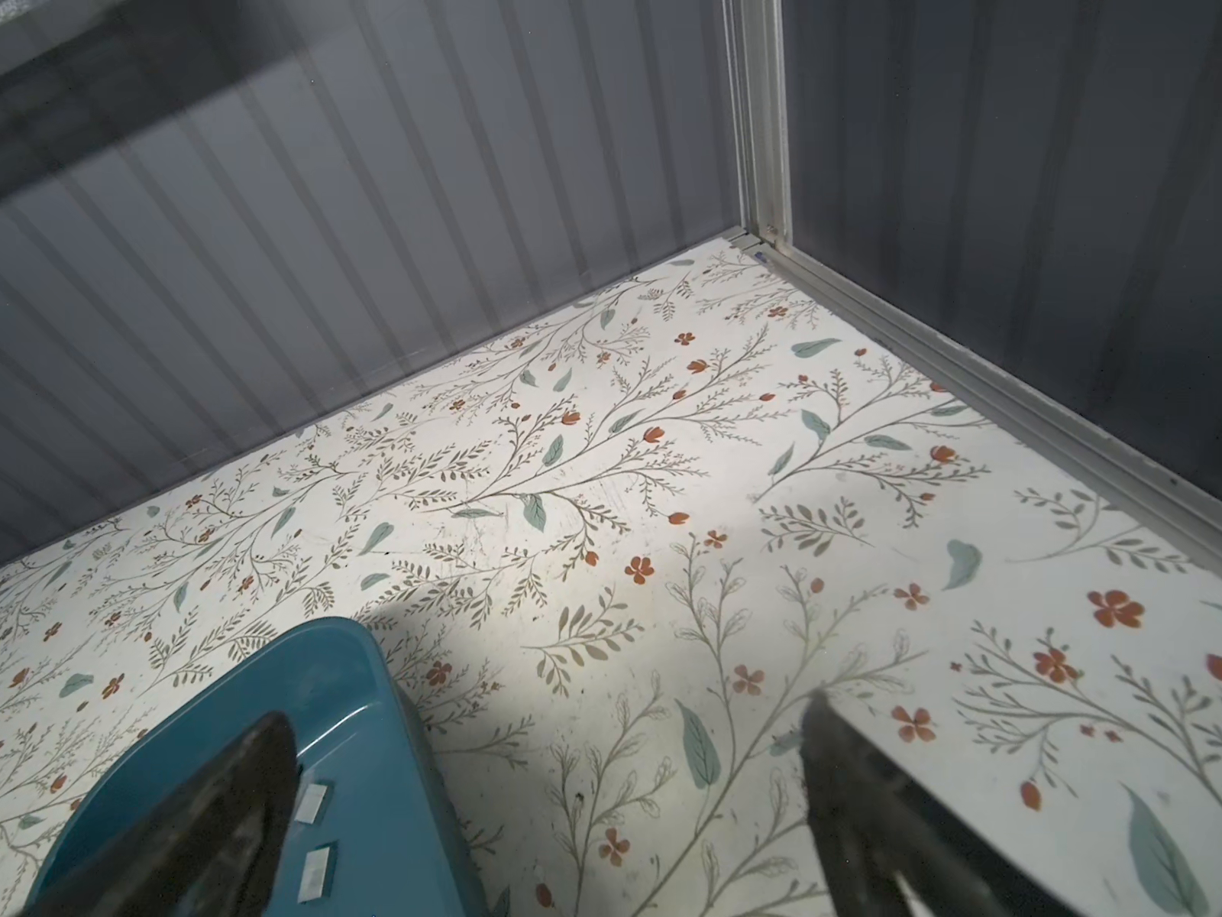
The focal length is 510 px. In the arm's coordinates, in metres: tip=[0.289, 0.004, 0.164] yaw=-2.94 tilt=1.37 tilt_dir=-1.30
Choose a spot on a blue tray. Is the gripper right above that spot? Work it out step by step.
Blue tray: at (315, 676)
Where the gripper would land: below the image
Offset right in the image ≈ -0.167 m
Offset up in the image ≈ 0.101 m
Image right, in the arm's axes = (cos(yaw), sin(yaw)) = (cos(-2.94), sin(-2.94)) = (-0.980, -0.200)
Image up, in the arm's axes = (-sin(yaw), cos(yaw)) = (0.200, -0.980)
Move = offset right · image right + offset up · image up = -0.167 · (-0.980, -0.200) + 0.101 · (0.200, -0.980) = (0.184, -0.066) m
Goal = tip + move = (0.289, 0.004) + (0.184, -0.066) = (0.473, -0.062) m
Distance to move = √(0.184² + (-0.066)²) = 0.195 m
Lined up (within 0.02 m)? 0.195 ≥ 0.02, so no
